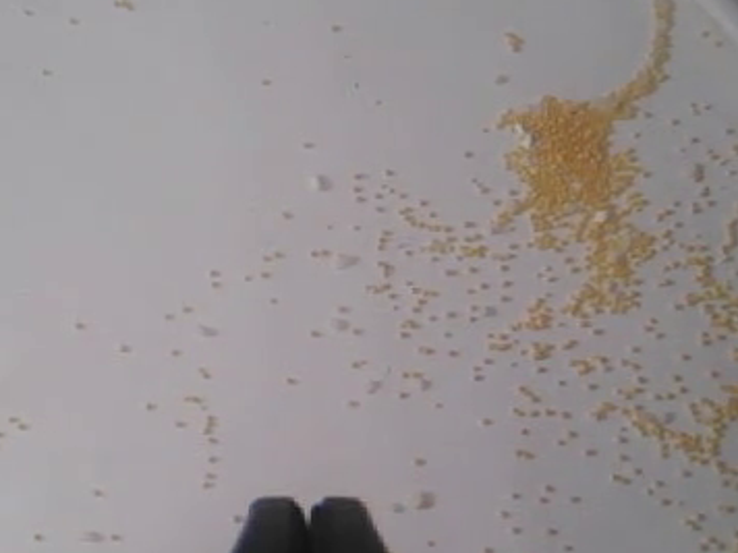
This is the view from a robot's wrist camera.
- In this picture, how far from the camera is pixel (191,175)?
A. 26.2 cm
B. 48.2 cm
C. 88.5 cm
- A
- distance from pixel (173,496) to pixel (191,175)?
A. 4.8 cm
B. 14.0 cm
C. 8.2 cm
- C
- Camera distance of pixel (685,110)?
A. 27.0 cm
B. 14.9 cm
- A
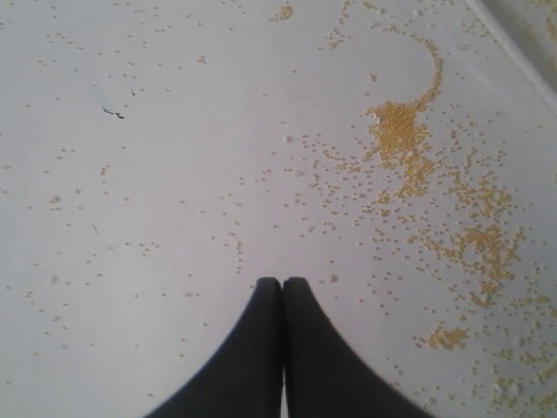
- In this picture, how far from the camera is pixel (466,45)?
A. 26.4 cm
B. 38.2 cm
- A
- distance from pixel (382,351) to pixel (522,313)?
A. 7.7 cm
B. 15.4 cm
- A
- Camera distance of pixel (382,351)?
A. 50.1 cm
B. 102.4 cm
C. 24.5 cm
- C
